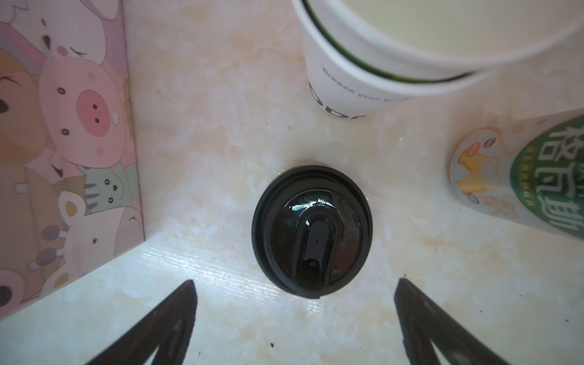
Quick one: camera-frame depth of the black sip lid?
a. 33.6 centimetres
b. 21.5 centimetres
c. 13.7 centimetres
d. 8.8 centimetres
c
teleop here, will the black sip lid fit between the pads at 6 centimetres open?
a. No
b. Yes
a
